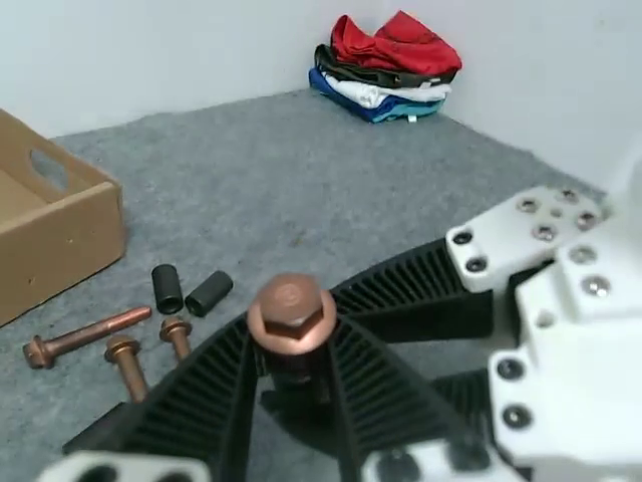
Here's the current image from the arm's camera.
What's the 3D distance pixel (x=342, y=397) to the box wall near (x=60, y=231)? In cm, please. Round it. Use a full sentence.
The distance from pixel (x=342, y=397) to the box wall near (x=60, y=231) is 26 centimetres.

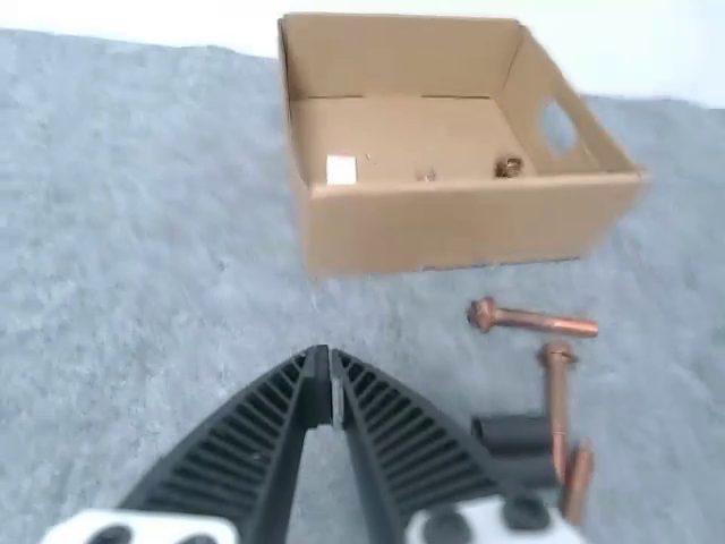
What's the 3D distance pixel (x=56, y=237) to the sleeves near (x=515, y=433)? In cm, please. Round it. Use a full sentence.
The distance from pixel (x=56, y=237) to the sleeves near (x=515, y=433) is 27 centimetres.

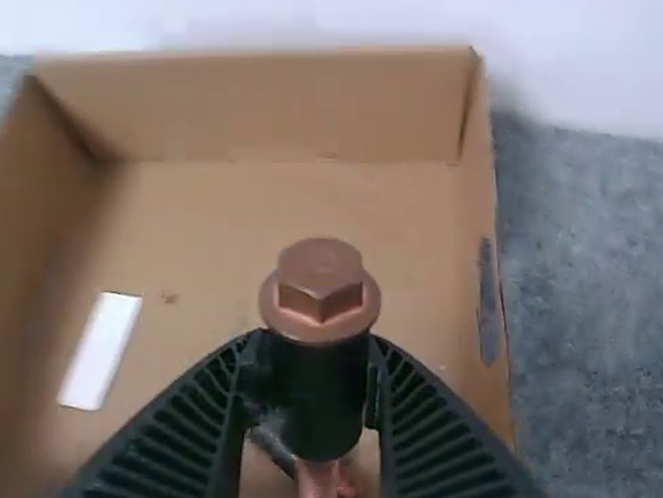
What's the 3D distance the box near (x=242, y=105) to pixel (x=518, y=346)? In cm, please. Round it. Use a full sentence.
The distance from the box near (x=242, y=105) to pixel (x=518, y=346) is 16 centimetres.

